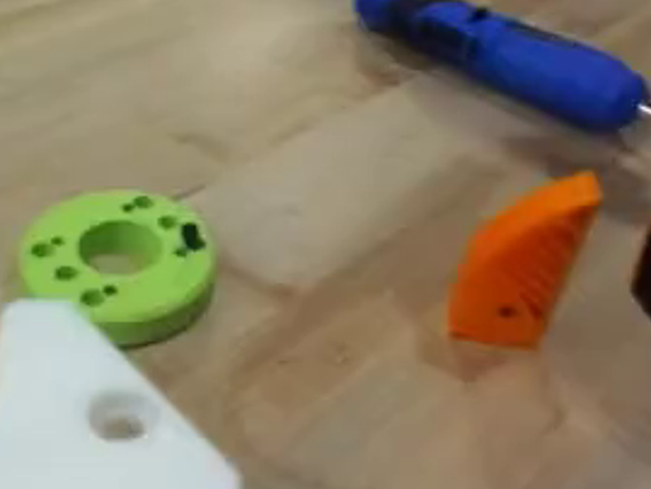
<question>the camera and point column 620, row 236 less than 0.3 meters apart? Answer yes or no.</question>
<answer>no</answer>
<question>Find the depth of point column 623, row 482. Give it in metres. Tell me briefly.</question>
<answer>Along the camera's viewing axis, point column 623, row 482 is 0.37 meters out.</answer>
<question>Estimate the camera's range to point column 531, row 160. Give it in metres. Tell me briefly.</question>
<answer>The depth of point column 531, row 160 is 0.54 meters.</answer>
